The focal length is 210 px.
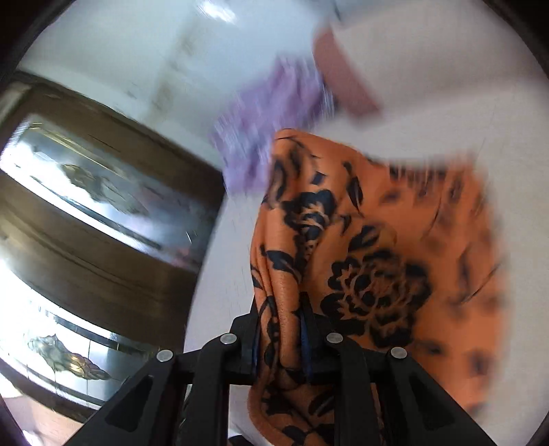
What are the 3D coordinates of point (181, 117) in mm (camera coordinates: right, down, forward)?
(-494, -631, 872)

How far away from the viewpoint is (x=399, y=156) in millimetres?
289

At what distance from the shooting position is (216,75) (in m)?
0.637

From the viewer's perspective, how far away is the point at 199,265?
1.018 m

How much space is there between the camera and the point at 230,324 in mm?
410

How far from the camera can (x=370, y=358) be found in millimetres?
67

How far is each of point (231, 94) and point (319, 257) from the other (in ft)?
2.910

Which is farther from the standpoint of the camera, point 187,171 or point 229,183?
point 187,171

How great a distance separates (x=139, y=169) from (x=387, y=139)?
1.039 metres

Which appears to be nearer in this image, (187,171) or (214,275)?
(214,275)

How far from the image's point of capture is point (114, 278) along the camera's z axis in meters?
0.750

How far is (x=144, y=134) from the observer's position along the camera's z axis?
83.6cm

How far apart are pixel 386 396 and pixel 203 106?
1.078 metres

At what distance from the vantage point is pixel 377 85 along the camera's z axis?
31.7cm

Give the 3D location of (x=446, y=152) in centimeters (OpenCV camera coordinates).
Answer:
(25.5, -13.2, 22.0)

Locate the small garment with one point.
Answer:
(360, 261)

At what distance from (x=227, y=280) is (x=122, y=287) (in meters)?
0.673
